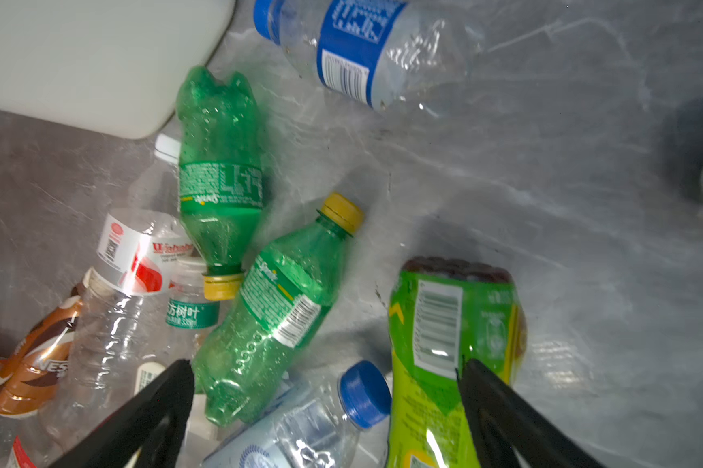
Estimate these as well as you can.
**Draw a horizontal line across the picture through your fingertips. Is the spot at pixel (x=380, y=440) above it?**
no

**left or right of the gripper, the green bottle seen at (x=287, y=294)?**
left

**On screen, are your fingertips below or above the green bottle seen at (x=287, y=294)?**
below

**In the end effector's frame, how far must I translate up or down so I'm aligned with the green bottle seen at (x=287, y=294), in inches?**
down 1.1

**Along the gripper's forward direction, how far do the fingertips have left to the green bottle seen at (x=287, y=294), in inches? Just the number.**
2.7

